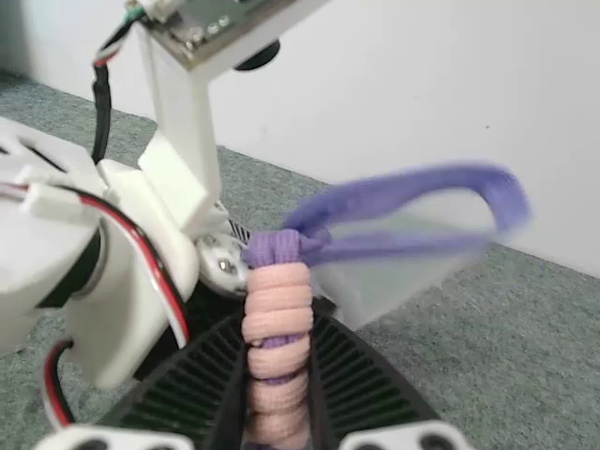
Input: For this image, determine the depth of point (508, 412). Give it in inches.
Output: 13.5 inches
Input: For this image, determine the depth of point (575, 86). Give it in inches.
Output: 16.0 inches
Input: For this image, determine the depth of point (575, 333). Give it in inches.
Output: 16.9 inches
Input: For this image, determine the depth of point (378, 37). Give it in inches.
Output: 17.0 inches
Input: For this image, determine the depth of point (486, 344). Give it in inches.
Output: 15.5 inches
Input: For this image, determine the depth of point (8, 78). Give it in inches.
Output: 22.3 inches
